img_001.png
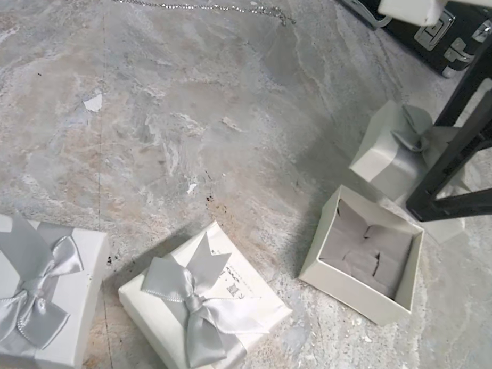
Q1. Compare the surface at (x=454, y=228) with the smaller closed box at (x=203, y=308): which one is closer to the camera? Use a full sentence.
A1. Measured from the camera, the closer of the surface at (x=454, y=228) and the smaller closed box at (x=203, y=308) is the smaller closed box at (x=203, y=308).

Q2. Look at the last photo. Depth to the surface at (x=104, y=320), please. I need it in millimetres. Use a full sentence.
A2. The camera's distance to the surface at (x=104, y=320) comes out to 212 millimeters.

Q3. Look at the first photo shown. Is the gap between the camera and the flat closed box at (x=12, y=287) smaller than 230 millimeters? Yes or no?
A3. Yes.

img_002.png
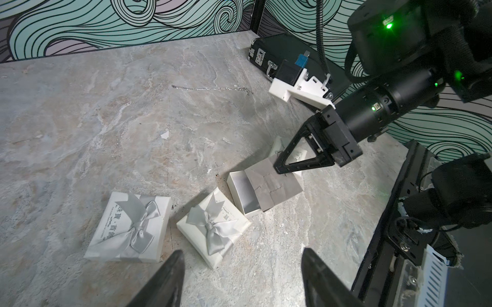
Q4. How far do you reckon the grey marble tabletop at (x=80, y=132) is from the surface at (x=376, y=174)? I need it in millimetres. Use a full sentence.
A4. The vector from the grey marble tabletop at (x=80, y=132) to the surface at (x=376, y=174) has a length of 632 millimeters.

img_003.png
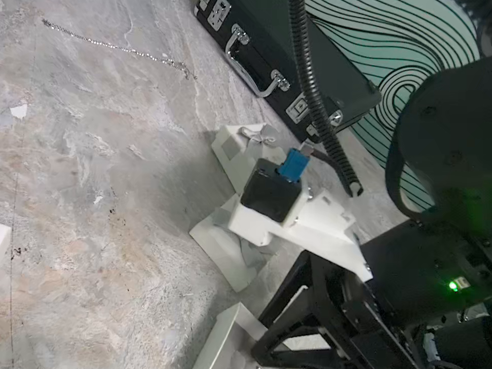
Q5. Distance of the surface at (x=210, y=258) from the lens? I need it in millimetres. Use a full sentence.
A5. The camera's distance to the surface at (x=210, y=258) comes out to 333 millimeters.

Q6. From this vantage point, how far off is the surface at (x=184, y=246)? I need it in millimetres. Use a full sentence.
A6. The surface at (x=184, y=246) appears at a camera distance of 321 millimeters.

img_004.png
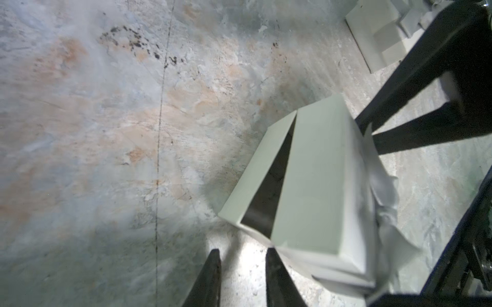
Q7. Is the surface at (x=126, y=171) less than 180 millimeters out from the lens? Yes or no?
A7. Yes.

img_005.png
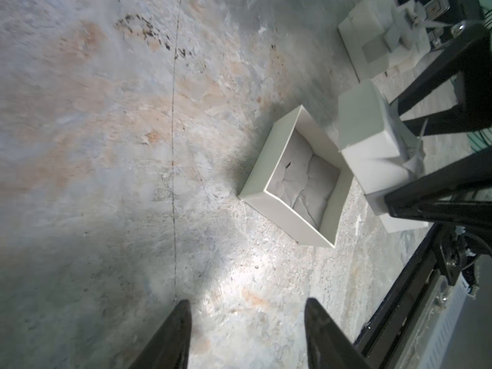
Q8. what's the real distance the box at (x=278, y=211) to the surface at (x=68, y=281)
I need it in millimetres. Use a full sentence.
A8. distance from the box at (x=278, y=211) to the surface at (x=68, y=281) is roughly 120 millimeters

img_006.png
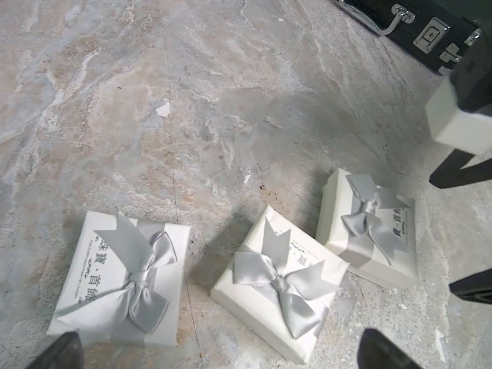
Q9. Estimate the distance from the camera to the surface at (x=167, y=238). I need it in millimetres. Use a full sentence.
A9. Seen from the camera, the surface at (x=167, y=238) lies at a depth of 194 millimeters.

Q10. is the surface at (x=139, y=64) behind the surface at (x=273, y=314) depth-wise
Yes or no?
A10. Yes.

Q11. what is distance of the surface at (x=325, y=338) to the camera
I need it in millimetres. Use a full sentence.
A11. Seen from the camera, the surface at (x=325, y=338) lies at a depth of 233 millimeters.

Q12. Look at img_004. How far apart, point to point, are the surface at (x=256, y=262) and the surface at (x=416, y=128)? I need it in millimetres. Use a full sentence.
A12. In the real scene, the surface at (x=256, y=262) and the surface at (x=416, y=128) are separated by 132 millimeters, point to point.

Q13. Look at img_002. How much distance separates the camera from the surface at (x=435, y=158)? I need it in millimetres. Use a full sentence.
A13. The photo places the surface at (x=435, y=158) at a depth of 528 millimeters.

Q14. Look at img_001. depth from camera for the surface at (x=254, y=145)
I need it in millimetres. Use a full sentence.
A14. The distance from the camera to the surface at (x=254, y=145) is 329 millimeters.

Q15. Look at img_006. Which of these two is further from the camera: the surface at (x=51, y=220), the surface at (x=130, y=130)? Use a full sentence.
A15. Measured from the camera, the farther of the surface at (x=51, y=220) and the surface at (x=130, y=130) is the surface at (x=130, y=130).

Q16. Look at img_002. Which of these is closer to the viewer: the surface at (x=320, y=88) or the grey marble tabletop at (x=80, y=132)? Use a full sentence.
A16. Of the two, the surface at (x=320, y=88) and the grey marble tabletop at (x=80, y=132), the one nearest the camera is the surface at (x=320, y=88).

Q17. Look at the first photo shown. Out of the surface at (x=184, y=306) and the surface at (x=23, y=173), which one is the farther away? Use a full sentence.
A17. Checking the surface at (x=184, y=306) against the surface at (x=23, y=173), the farther from the camera turns out to be the surface at (x=23, y=173).

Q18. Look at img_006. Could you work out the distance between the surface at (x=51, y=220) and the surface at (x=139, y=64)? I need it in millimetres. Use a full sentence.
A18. The segment joining the surface at (x=51, y=220) and the surface at (x=139, y=64) has a length of 189 millimeters.

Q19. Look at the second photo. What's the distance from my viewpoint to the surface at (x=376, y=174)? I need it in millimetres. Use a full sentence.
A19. The z-distance from the camera to the surface at (x=376, y=174) is 427 millimeters.

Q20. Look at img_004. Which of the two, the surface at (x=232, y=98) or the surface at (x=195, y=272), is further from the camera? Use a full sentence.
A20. As for the surface at (x=232, y=98) and the surface at (x=195, y=272), the farther away is the surface at (x=232, y=98).

